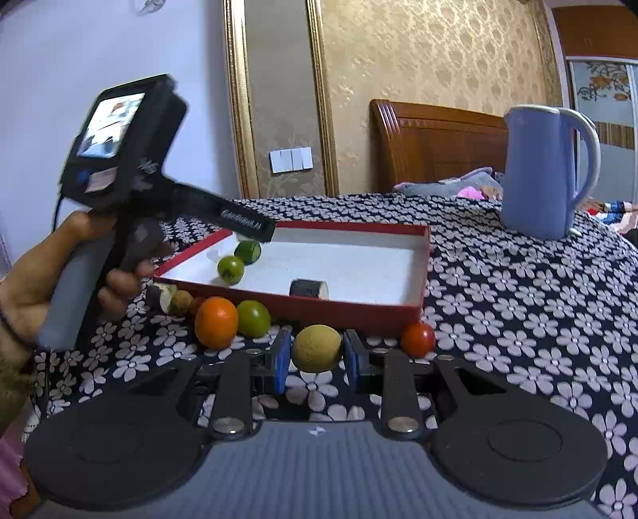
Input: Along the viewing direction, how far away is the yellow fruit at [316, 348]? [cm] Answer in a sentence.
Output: I'd estimate 13.0 cm.
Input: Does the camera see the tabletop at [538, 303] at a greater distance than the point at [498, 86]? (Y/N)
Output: N
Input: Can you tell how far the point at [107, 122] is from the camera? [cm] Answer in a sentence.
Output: The camera is 13.9 cm from the point at [107, 122].
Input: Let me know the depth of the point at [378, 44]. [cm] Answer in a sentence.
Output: The camera is 115.0 cm from the point at [378, 44].
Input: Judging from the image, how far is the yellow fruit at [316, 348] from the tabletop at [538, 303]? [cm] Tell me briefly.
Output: About 25.6 cm apart.
